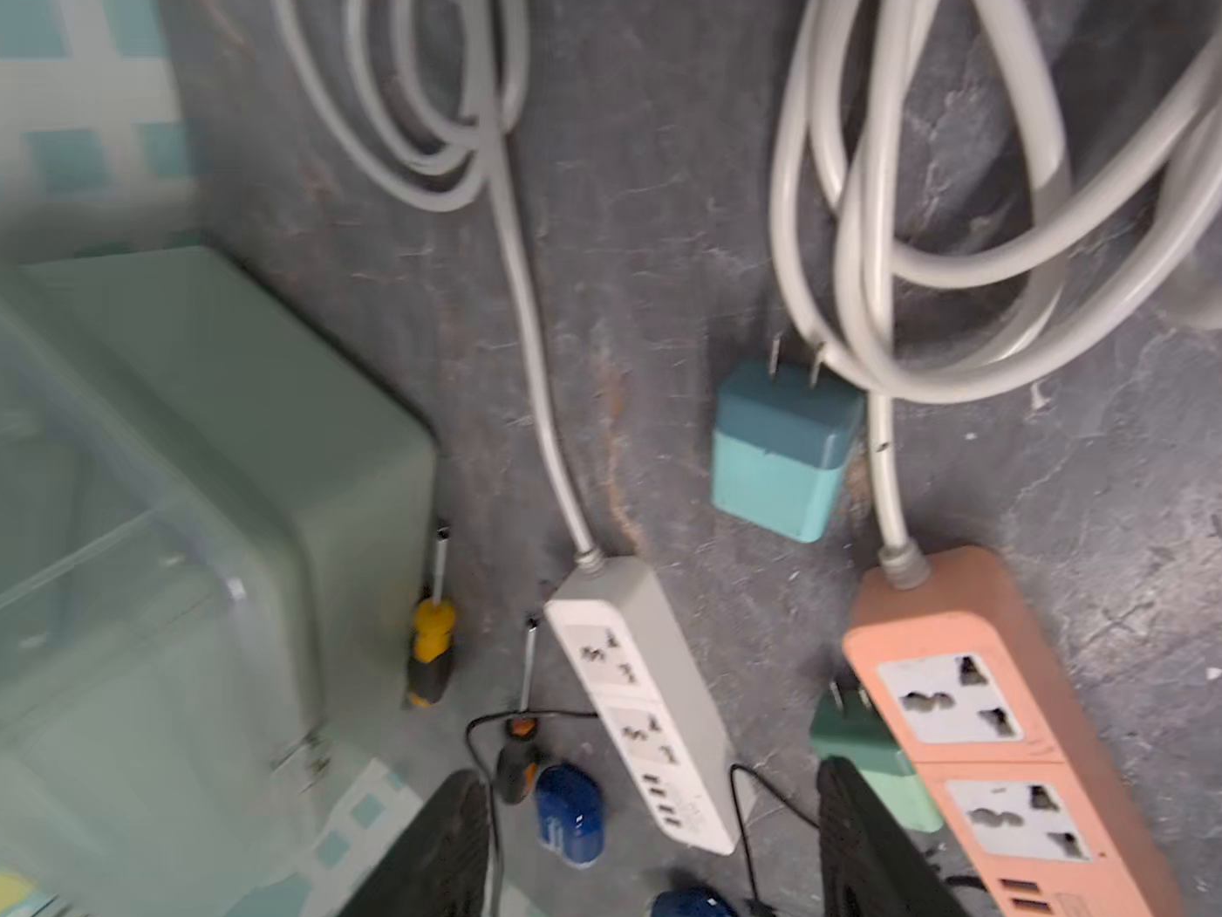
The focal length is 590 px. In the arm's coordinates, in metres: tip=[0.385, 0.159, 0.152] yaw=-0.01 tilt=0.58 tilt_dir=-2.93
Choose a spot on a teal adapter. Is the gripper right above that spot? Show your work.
Teal adapter: at (785, 427)
Where the gripper would land: (872, 451)
Gap right in the picture ≈ -0.023 m
Gap up in the picture ≈ 0.010 m
Picture right, in the arm's axes = (cos(yaw), sin(yaw)) = (cos(-0.01), sin(-0.01)) = (1.000, -0.010)
Picture up, in the arm's axes = (-sin(yaw), cos(yaw)) = (0.010, 1.000)
Move = gap right × picture right + gap up × picture up = -0.023 × (1.000, -0.010) + 0.010 × (0.010, 1.000) = (-0.023, 0.010) m
New position = tip + move = (0.385, 0.159) + (-0.023, 0.010) = (0.362, 0.169) m
Distance to move = √((-0.023)² + 0.010²) = 0.025 m
Lined up (within 0.02 m)? 0.025 ≥ 0.02, so no
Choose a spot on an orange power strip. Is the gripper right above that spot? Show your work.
Orange power strip: at (948, 652)
Where the gripper would land: (872, 451)
Gap right in the picture ≈ 0.038 m
Gap up in the picture ≈ -0.045 m
Picture right, in the arm's axes = (cos(yaw), sin(yaw)) = (cos(-0.01), sin(-0.01)) = (1.000, -0.010)
Picture up, in the arm's axes = (-sin(yaw), cos(yaw)) = (0.010, 1.000)
Move = gap right × picture right + gap up × picture up = 0.038 × (1.000, -0.010) + (-0.045) × (0.010, 1.000) = (0.038, -0.045) m
New position = tip + move = (0.385, 0.159) + (0.038, -0.045) = (0.423, 0.114) m
Distance to move = √(0.038² + (-0.045)²) = 0.059 m
Lined up (within 0.02 m)? 0.059 ≥ 0.02, so no
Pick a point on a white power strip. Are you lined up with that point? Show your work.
White power strip: at (611, 612)
Where the gripper would land: (872, 451)
Gap right in the picture ≈ -0.092 m
Gap up in the picture ≈ -0.098 m
Picture right, in the arm's axes = (cos(yaw), sin(yaw)) = (cos(-0.01), sin(-0.01)) = (1.000, -0.010)
Picture up, in the arm's axes = (-sin(yaw), cos(yaw)) = (0.010, 1.000)
Move = gap right × picture right + gap up × picture up = -0.092 × (1.000, -0.010) + (-0.098) × (0.010, 1.000) = (-0.093, -0.097) m
New position = tip + move = (0.385, 0.159) + (-0.093, -0.097) = (0.292, 0.062) m
Distance to move = √((-0.093)² + (-0.097)²) = 0.134 m
Lined up (within 0.02 m)? 0.134 ≥ 0.02, so no
